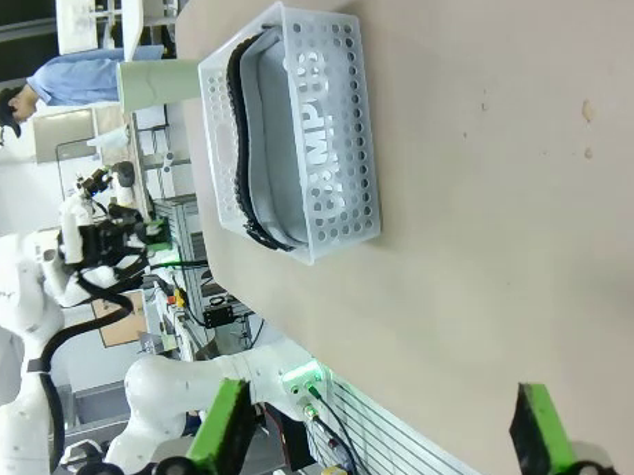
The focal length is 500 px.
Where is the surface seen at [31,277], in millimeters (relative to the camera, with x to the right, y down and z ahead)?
(-483, 66, 747)

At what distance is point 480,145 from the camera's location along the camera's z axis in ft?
1.00

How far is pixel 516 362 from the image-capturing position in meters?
0.31

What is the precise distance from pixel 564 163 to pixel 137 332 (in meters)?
3.43

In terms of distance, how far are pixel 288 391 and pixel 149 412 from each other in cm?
28.0

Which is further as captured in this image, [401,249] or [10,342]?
[10,342]

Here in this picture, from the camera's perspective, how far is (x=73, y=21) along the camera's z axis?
3707 mm

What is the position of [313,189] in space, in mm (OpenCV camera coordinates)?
(-3, -39, 402)

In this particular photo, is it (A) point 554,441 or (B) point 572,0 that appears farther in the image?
(B) point 572,0

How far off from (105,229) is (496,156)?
2.223 ft

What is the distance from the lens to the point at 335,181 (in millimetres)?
409

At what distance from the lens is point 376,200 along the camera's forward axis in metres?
0.43

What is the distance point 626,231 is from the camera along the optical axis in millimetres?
220

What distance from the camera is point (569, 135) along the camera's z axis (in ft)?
0.79

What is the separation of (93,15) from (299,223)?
431.0 cm

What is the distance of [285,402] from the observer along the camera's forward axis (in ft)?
3.21
